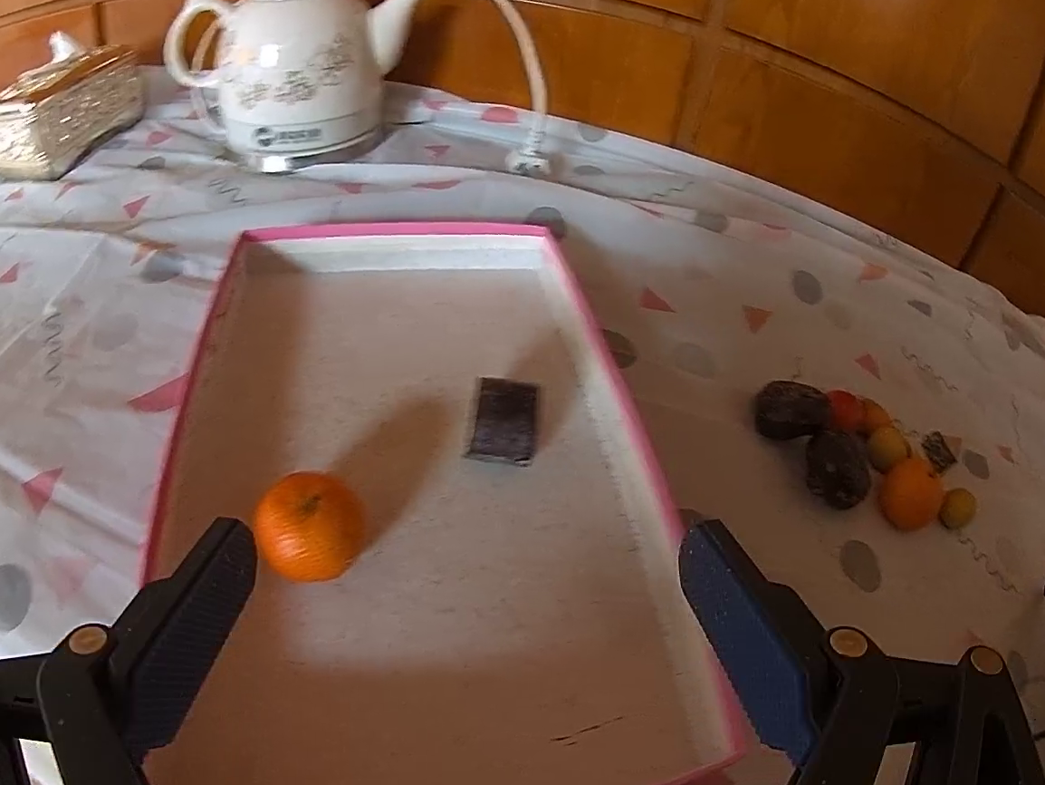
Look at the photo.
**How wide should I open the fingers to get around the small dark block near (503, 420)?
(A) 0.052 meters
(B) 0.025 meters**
B

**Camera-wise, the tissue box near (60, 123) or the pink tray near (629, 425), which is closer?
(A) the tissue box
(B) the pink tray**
B

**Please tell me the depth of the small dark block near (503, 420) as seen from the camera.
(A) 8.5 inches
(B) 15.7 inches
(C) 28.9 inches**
A

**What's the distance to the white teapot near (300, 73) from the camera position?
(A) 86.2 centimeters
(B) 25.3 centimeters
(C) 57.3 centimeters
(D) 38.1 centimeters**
D

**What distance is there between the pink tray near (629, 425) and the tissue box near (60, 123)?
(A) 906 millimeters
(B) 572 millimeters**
B

